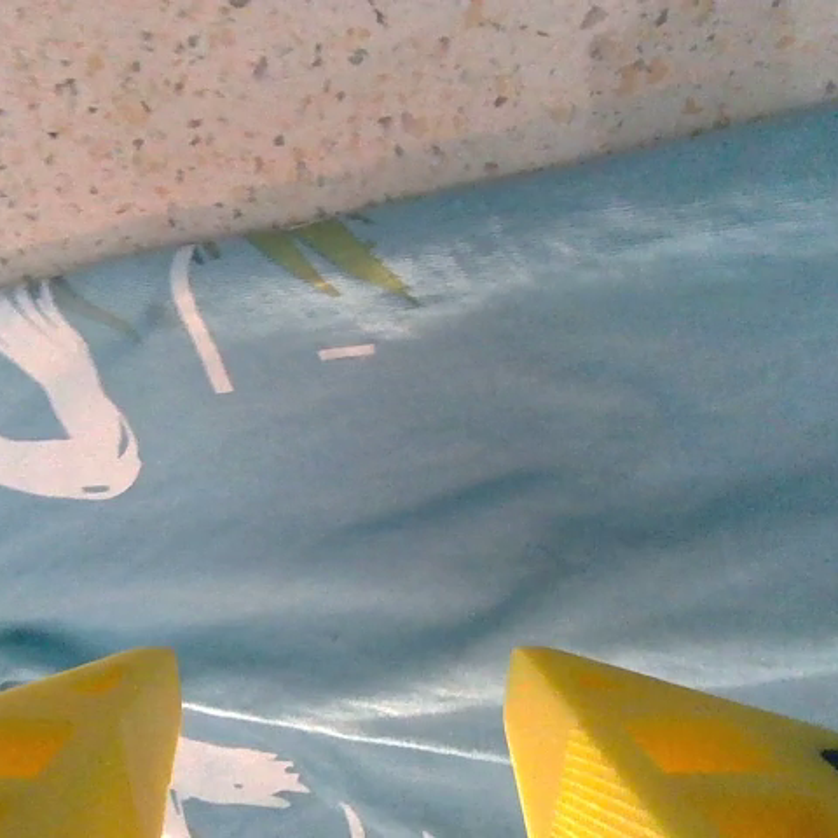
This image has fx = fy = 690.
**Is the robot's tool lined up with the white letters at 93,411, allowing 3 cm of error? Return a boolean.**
False

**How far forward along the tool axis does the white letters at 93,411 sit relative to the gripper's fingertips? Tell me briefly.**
About 9.7 cm, forward only.

